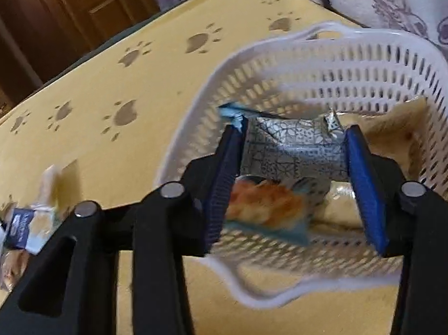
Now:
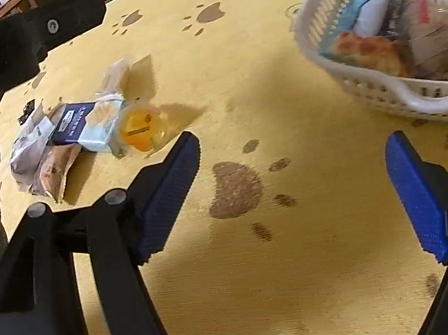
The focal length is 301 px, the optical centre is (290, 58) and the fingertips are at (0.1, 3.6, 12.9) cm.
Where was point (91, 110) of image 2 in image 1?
[32, 218]
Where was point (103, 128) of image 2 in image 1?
[43, 239]
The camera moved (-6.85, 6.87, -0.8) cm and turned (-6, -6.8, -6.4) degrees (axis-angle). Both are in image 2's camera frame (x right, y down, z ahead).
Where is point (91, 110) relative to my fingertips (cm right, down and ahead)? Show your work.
Same point in image 1: (32, 218)
Lens distortion: too large to triangulate
Estimated depth ≈ 26.0 cm
Right of the camera ≈ -20.7 cm
Down from the camera ≈ 5.4 cm
From the fingertips = (right, down, depth) - fingertips = (-20.7, 5.4, 26.0) - (0.1, 3.6, 12.9) = (-20.8, 1.8, 13.1) cm
Between the fingers? no
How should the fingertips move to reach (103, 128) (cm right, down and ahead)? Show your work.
Same point in image 1: (43, 239)
Lens distortion: too large to triangulate
Estimated depth ≈ 23.5 cm
Right of the camera ≈ -17.3 cm
Down from the camera ≈ 6.5 cm
From the fingertips = (right, down, depth) - fingertips = (-17.3, 6.5, 23.5) - (0.1, 3.6, 12.9) = (-17.4, 2.9, 10.6) cm
Between the fingers? no
